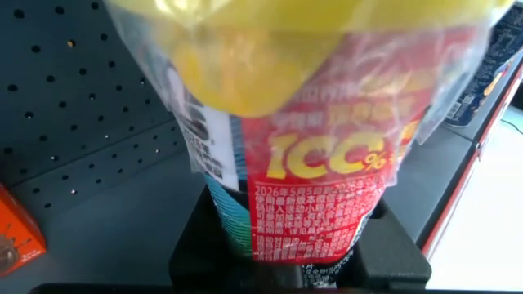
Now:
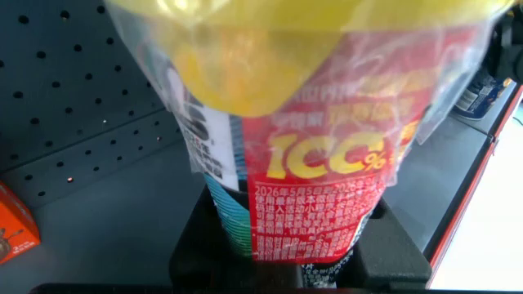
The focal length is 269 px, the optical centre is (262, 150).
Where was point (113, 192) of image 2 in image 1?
[115, 203]
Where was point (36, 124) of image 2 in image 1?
[44, 141]
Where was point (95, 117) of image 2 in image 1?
[97, 133]
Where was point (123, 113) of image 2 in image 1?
[124, 129]
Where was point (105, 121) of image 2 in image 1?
[106, 136]
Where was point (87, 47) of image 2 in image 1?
[90, 71]
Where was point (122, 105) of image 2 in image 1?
[122, 122]
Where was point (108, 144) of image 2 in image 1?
[109, 158]
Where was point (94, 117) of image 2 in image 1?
[97, 133]
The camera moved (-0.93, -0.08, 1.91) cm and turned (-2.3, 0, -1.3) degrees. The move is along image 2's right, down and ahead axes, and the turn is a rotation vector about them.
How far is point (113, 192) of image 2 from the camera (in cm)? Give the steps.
Match in image 1: (115, 203)
Lens distortion: small
Without the rotation = (115, 203) rotated by (2.3, 0, 1.3) degrees = (115, 189)
Parallax in y = 189 − 192 = -3 px, too small to triangulate
Depth by eye ≈ 28.3 cm
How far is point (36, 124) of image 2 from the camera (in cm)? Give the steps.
Match in image 1: (44, 141)
Lens distortion: small
Without the rotation = (44, 141) rotated by (2.3, 0, 1.3) degrees = (44, 125)
Parallax in x = 44 − 36 = 8 px, too small to triangulate
Depth by eye ≈ 21.7 cm
